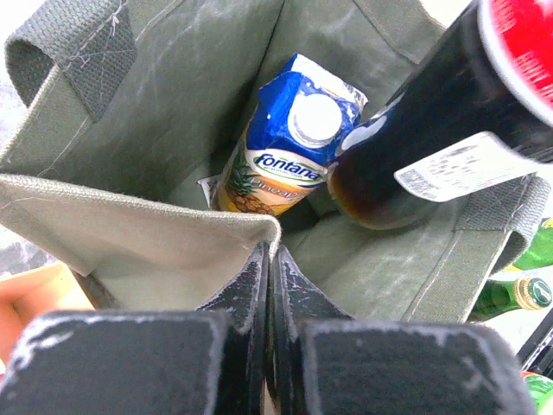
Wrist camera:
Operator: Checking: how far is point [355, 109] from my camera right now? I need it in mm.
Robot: I'd say 223 mm.
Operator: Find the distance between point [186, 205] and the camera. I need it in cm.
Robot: 39.2 cm.
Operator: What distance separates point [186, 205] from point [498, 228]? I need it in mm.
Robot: Estimated: 309 mm.
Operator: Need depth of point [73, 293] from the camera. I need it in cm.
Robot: It's roughly 33.7 cm from the lens.
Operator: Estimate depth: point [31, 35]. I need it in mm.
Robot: Maybe 117 mm.
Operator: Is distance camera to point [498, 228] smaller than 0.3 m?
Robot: Yes.
